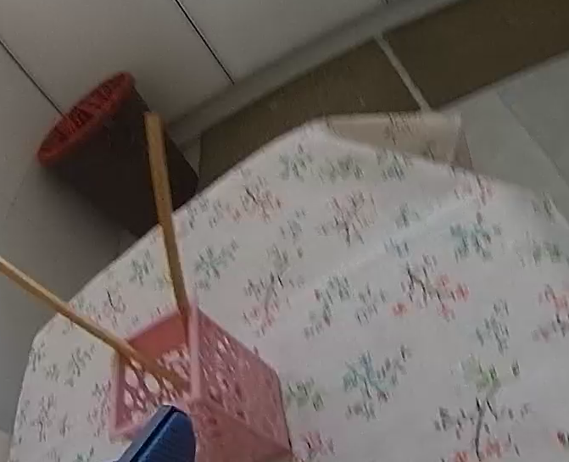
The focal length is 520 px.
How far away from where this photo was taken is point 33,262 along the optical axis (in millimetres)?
927

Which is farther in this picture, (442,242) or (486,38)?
(486,38)

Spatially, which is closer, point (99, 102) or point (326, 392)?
point (326, 392)

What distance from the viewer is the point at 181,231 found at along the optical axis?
0.543 meters

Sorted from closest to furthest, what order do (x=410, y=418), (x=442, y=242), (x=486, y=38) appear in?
(x=410, y=418), (x=442, y=242), (x=486, y=38)

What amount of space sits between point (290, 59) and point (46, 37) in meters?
0.589

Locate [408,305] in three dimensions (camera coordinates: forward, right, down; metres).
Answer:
(0.352, 0.085, 0.052)

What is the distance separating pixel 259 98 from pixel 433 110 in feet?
1.646

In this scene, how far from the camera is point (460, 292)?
0.335 metres

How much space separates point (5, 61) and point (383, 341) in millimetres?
1122

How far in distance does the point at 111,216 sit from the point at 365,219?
82.3 centimetres

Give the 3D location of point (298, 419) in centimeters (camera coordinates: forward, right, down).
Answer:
(34.3, 0.6, 12.8)

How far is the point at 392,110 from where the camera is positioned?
3.157 feet

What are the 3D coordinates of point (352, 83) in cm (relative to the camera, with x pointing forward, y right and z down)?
(110.0, 13.8, -32.1)

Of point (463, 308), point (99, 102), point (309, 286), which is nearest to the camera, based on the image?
point (463, 308)

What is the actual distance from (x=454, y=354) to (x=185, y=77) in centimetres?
104.2

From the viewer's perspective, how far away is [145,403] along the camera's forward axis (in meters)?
0.322

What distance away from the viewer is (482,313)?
0.315 metres

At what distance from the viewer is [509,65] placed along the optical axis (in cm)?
87.5

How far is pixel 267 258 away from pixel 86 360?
9.39 inches

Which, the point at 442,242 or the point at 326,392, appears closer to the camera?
the point at 326,392

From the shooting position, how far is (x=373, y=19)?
3.753ft

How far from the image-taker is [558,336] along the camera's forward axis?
276mm
